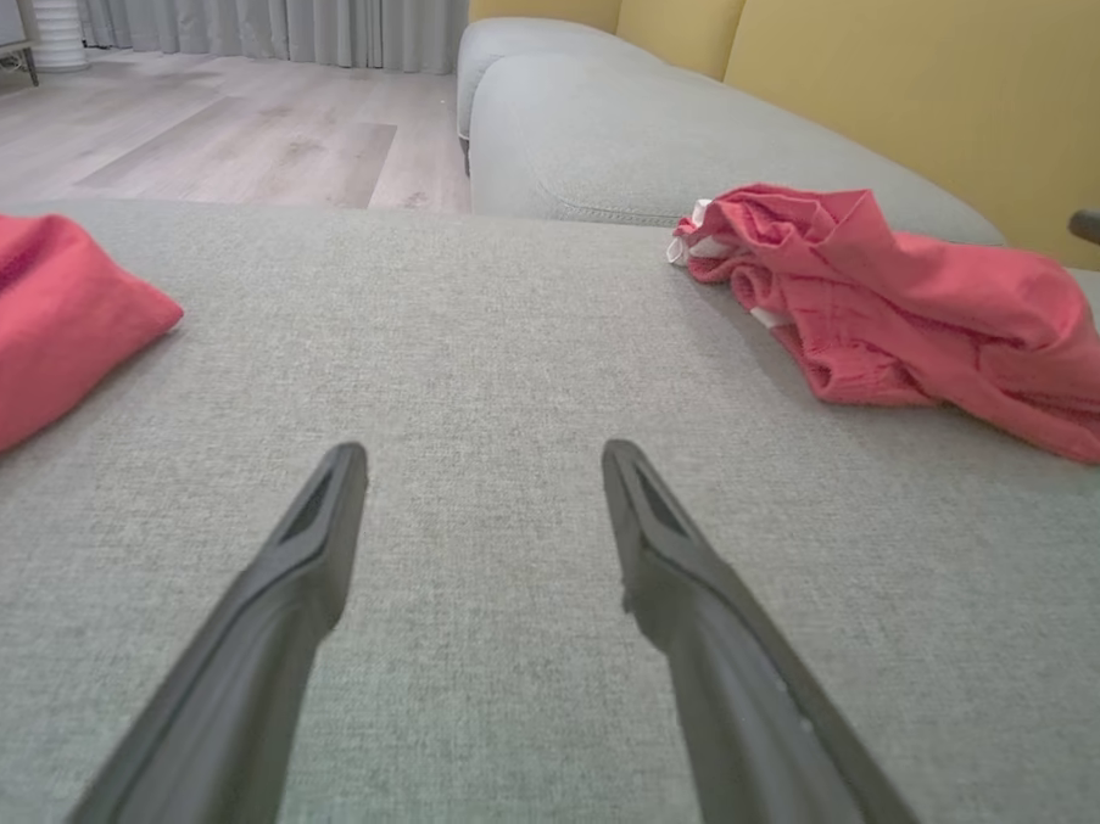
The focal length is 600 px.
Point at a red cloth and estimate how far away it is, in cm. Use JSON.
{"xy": [927, 320], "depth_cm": 21.4}
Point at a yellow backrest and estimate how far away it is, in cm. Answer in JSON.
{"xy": [1042, 71], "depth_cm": 65.4}
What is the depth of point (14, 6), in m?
2.125
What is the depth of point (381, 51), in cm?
324.3
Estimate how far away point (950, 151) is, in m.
0.777
